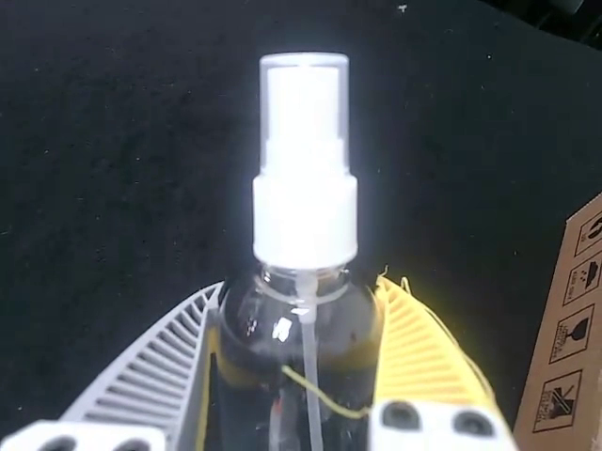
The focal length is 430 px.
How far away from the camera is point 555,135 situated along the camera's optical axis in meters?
0.28

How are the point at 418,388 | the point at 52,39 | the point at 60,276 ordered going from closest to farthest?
the point at 418,388 < the point at 60,276 < the point at 52,39

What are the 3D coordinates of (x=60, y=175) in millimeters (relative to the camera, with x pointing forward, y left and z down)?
(219, 117, -23)

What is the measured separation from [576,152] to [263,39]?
21.8 centimetres

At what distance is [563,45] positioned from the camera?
33.5 cm

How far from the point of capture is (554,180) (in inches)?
10.24

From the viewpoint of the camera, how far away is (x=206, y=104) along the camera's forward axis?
10.06 inches

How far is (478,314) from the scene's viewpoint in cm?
21.0

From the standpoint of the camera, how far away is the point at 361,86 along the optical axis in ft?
0.92

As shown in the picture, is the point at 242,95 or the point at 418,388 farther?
the point at 242,95

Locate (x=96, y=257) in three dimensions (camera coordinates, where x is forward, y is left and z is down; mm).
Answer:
(200, 90, 17)

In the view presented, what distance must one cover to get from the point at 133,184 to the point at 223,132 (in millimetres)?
59

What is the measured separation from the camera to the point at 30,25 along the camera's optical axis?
270 mm

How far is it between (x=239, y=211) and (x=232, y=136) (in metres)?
0.05

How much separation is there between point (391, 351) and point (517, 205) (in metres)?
0.19

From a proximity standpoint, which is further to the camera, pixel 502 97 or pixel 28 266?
pixel 502 97

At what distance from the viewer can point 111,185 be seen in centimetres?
22.0

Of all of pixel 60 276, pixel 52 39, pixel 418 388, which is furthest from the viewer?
pixel 52 39

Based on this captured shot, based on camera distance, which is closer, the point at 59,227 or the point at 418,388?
the point at 418,388

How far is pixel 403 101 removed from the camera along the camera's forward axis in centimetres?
27.9

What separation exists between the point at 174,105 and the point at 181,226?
8.2 cm

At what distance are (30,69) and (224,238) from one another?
0.16 metres

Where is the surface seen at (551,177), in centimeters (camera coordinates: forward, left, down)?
(26.2, -16.0, -2.7)
